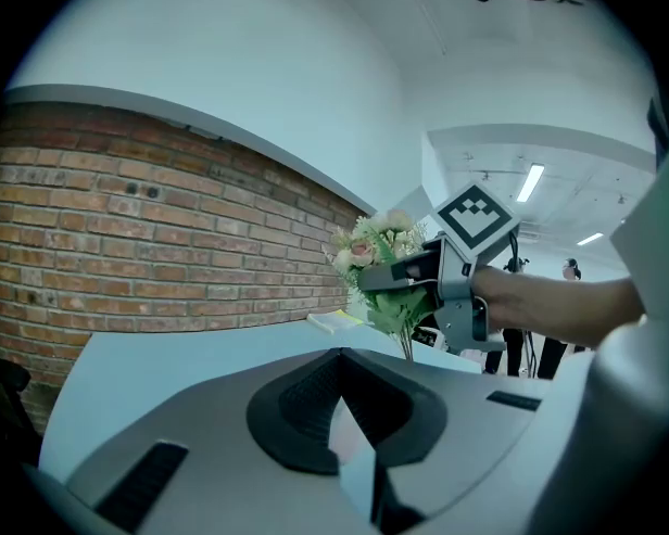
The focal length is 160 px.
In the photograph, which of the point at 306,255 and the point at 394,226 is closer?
the point at 394,226

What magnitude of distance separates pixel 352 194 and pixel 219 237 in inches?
23.86

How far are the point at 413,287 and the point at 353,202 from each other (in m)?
0.790

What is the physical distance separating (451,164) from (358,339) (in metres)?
3.174

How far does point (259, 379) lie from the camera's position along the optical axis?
0.215ft

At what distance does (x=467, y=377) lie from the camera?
2.20 inches

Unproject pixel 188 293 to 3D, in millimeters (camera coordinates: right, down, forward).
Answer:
(-485, 86, 439)

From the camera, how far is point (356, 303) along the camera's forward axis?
3.516 feet

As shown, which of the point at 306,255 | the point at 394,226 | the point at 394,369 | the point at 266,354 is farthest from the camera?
the point at 306,255

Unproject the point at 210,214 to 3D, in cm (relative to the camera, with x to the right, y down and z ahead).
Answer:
(-41.3, -17.7, 45.9)

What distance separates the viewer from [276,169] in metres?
0.592

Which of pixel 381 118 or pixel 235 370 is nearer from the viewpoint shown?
pixel 235 370

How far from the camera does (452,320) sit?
0.137 metres

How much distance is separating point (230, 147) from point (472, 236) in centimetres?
71.3

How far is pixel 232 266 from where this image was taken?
1.781 feet

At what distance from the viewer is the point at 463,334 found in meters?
0.128

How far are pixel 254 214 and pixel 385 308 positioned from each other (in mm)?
580

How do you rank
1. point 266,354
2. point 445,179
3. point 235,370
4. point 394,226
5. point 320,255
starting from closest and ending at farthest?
point 394,226
point 235,370
point 266,354
point 320,255
point 445,179

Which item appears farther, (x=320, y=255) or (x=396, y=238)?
(x=320, y=255)

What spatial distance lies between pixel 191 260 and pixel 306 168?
0.527 metres

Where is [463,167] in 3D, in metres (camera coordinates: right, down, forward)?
(2.210, -1.734, 2.123)

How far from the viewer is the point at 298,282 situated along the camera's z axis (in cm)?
76.6

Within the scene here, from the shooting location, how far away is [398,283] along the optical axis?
0.174 metres
